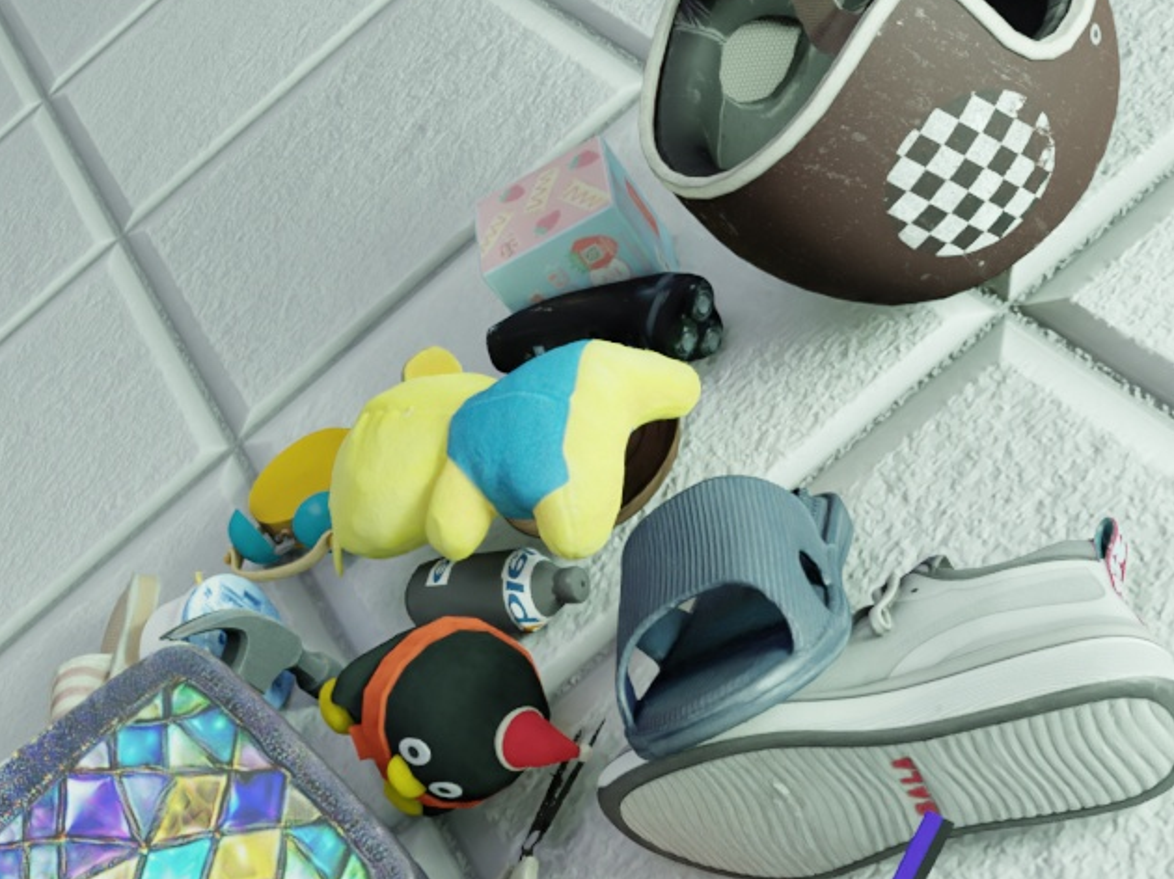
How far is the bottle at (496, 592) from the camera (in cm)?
94.3
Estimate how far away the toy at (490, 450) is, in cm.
94.4
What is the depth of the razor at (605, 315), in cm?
100.7
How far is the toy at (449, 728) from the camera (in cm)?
85.8
